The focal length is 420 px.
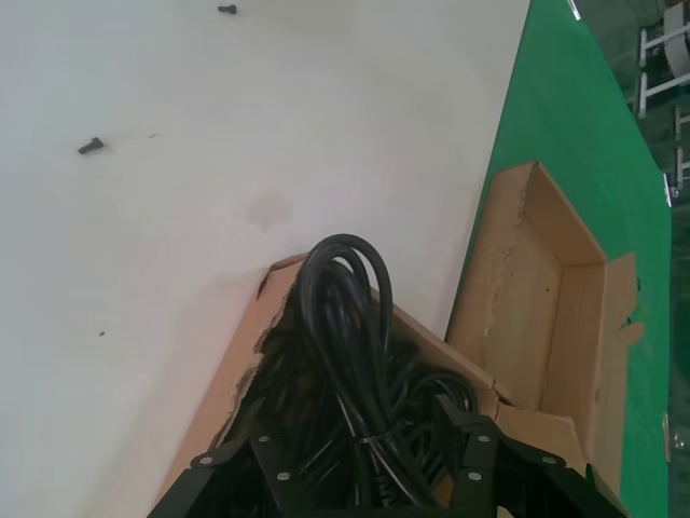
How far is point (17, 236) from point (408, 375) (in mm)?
216

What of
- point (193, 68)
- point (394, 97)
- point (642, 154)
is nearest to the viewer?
point (193, 68)

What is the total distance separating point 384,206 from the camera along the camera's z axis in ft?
1.117

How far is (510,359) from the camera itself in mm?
426

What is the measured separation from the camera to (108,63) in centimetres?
21.8

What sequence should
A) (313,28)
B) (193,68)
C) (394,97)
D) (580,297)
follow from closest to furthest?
(193,68)
(313,28)
(394,97)
(580,297)

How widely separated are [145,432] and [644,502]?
2.250 ft

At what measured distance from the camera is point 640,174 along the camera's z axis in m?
0.811

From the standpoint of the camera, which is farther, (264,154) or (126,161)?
(264,154)

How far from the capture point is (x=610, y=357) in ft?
1.899

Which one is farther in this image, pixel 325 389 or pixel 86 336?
pixel 325 389

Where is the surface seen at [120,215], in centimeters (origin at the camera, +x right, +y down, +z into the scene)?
(-11.4, -2.3, 21.1)

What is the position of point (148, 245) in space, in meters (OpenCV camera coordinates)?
(-0.103, -0.008, 0.218)

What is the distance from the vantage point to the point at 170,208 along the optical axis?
0.229m

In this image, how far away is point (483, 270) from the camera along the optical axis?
14.90 inches

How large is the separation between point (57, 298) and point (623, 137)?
0.906 m

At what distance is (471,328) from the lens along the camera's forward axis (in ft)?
1.131

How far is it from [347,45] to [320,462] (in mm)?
305

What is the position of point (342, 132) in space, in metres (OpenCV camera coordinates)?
(-0.004, -0.098, 0.322)

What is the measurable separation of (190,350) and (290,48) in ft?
0.715

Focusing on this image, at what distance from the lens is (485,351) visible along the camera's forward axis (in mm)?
324

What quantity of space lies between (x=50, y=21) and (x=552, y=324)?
1.714 feet

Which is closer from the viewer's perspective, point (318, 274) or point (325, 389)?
point (318, 274)
